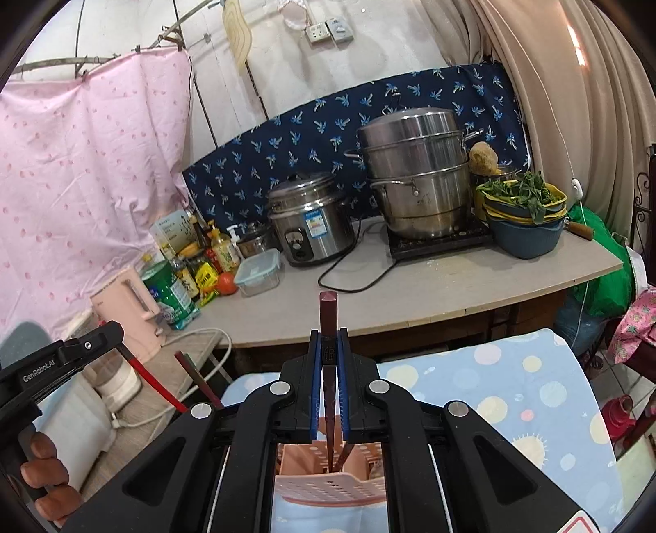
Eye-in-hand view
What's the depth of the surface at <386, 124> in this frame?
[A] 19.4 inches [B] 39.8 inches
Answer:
[A] 19.4 inches
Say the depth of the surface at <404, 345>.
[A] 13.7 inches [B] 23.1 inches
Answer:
[B] 23.1 inches
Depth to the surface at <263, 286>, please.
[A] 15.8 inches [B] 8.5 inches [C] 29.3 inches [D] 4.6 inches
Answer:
[C] 29.3 inches
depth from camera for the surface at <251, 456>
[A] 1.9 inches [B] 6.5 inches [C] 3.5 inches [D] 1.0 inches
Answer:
[A] 1.9 inches
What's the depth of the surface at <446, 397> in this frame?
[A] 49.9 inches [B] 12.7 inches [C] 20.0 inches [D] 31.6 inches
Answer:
[B] 12.7 inches
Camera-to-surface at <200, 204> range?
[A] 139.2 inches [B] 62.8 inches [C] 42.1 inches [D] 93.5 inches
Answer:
[C] 42.1 inches
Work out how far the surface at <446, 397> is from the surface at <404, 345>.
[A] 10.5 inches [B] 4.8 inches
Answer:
[A] 10.5 inches
